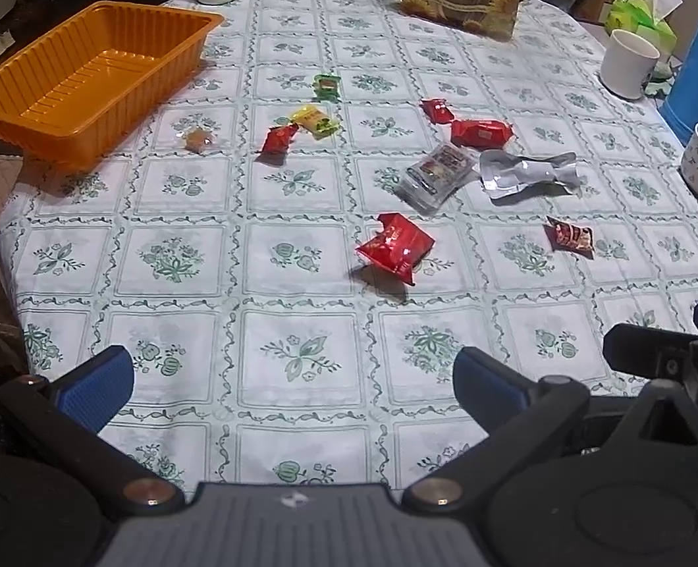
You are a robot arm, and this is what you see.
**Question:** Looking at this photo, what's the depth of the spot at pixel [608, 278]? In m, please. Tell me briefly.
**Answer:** It's roughly 0.41 m from the lens.

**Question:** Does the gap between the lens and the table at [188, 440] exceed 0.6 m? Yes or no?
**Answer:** No

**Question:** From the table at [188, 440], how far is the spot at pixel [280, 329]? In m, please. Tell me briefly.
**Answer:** It comes to 0.10 m.

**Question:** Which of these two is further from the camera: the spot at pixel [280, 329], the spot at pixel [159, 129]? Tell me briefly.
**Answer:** The spot at pixel [159, 129] sits farther back.

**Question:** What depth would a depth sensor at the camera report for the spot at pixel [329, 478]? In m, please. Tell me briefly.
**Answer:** 0.29 m from the camera.

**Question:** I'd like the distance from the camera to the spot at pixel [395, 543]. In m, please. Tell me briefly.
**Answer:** The depth is 0.05 m.

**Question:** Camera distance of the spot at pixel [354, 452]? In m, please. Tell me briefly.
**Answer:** That's 0.30 m.

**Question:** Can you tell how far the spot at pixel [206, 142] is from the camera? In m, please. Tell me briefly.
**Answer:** 0.45 m, roughly.

